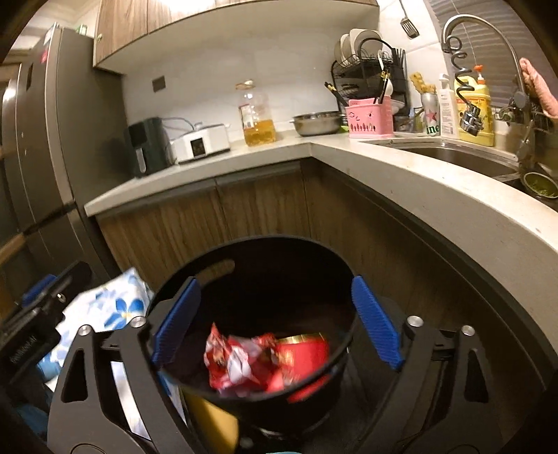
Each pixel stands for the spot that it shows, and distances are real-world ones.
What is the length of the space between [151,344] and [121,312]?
36.0 cm

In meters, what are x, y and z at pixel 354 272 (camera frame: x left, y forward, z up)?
(-0.076, 0.194, -0.049)

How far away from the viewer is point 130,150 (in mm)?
871

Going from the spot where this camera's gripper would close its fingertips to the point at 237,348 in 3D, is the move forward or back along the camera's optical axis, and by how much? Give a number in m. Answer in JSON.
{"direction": "forward", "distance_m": 0.090}

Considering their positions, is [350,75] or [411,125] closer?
[411,125]

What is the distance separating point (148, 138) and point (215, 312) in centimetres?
101.4

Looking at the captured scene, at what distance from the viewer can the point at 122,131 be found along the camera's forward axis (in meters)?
0.97

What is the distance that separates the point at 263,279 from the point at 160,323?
25.5 centimetres

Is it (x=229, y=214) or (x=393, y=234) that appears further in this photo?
(x=229, y=214)

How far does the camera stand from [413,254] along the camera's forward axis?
0.25m

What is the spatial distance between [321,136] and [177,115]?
2.793 ft

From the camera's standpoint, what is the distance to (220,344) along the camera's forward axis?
0.23 metres

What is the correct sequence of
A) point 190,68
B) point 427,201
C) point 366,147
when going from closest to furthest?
point 427,201 < point 366,147 < point 190,68

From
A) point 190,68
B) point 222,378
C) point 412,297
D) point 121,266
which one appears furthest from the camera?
point 190,68

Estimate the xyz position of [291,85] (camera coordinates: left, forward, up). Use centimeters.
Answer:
(-9.0, 105.4, 79.7)

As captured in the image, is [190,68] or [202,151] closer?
[202,151]

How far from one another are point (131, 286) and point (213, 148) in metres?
0.70

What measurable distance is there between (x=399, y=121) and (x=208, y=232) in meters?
0.93

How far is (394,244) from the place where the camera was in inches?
11.92

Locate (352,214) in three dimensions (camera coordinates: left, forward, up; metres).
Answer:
(-0.182, 0.485, 0.017)

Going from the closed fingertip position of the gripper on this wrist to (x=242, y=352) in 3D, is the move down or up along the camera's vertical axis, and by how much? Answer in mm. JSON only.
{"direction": "down", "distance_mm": 117}

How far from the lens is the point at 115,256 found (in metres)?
0.78

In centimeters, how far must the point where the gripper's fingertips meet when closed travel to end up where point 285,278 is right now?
19.2

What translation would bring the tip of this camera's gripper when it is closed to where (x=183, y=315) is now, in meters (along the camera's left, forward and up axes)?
(0.046, -0.041, -0.008)

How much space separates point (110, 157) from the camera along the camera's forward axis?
0.86 metres

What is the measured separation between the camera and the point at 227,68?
98.0 centimetres

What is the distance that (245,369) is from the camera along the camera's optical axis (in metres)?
0.20
